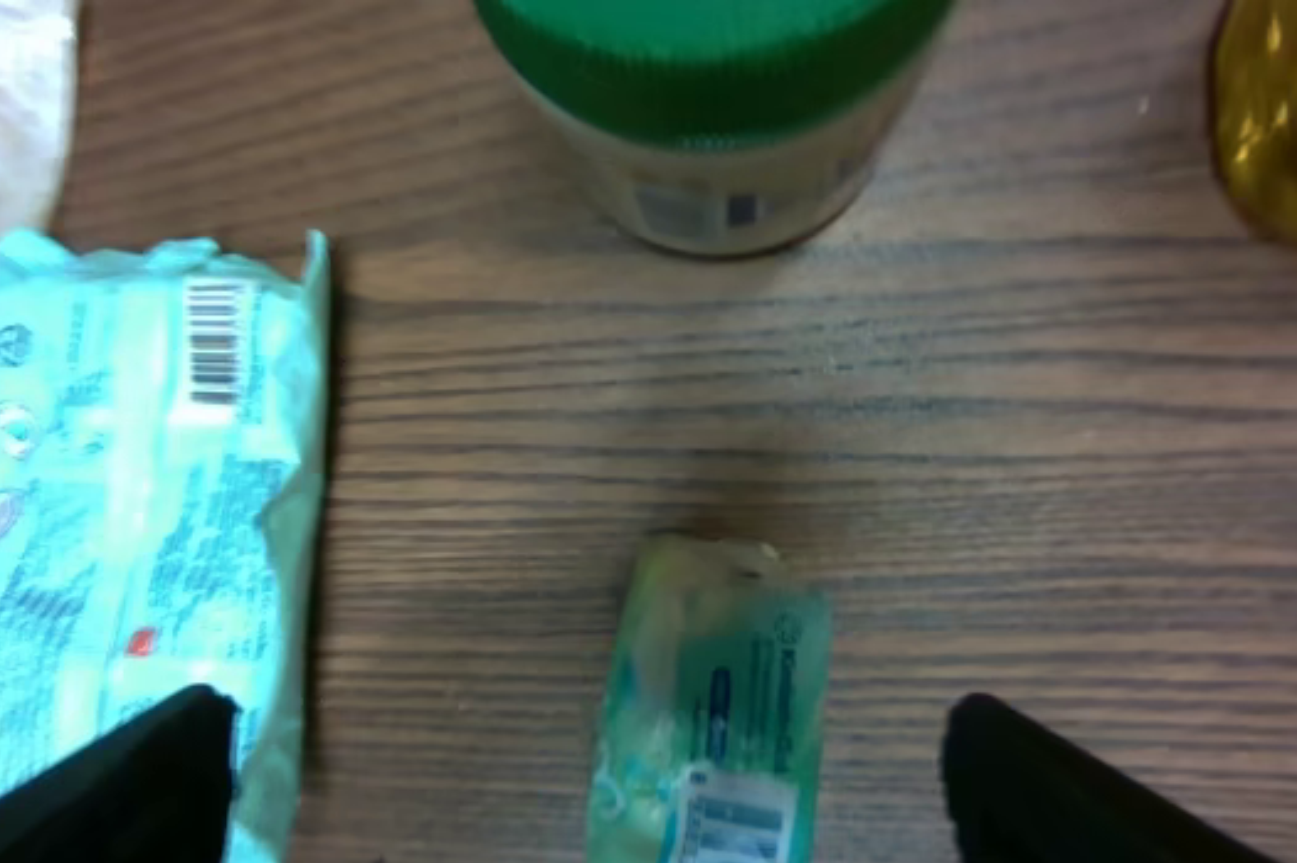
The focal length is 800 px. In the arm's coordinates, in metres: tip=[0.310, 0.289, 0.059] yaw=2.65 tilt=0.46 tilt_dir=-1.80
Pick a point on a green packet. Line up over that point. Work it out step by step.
Green packet: pixel (711, 736)
Spot straight below the gripper: (626, 684)
Gap right in the image ≈ 0.012 m
Gap up in the image ≈ -0.005 m
Image right, in the arm's axes = (cos(yaw), sin(yaw)) = (cos(2.65), sin(2.65)) = (-0.882, 0.472)
Image up, in the arm's axes = (-sin(yaw), cos(yaw)) = (-0.472, -0.882)
Move = gap right · image right + gap up · image up = 0.012 · (-0.882, 0.472) + (-0.005) · (-0.472, -0.882) = (-0.008, 0.010) m
New position = tip + move = (0.310, 0.289) + (-0.008, 0.010) = (0.302, 0.299) m
Length of the move = √((-0.008)² + 0.010²) = 0.013 m
Already lined up (within 0.02 m)? 0.013 < 0.02, so yes
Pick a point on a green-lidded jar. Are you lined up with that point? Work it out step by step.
Green-lidded jar: pixel (723, 102)
Spot straight below the gripper: (626, 684)
Gap right in the image ≈ 0.014 m
Gap up in the image ≈ 0.072 m
Image right, in the arm's axes = (cos(yaw), sin(yaw)) = (cos(2.65), sin(2.65)) = (-0.882, 0.472)
Image up, in the arm's axes = (-sin(yaw), cos(yaw)) = (-0.472, -0.882)
Move = gap right · image right + gap up · image up = 0.014 · (-0.882, 0.472) + 0.072 · (-0.472, -0.882) = (-0.046, -0.057) m
New position = tip + move = (0.310, 0.289) + (-0.046, -0.057) = (0.264, 0.232) m
Length of the move = √((-0.046)² + (-0.057)²) = 0.073 m
Lined up (within 0.02 m)? 0.073 ≥ 0.02, so no
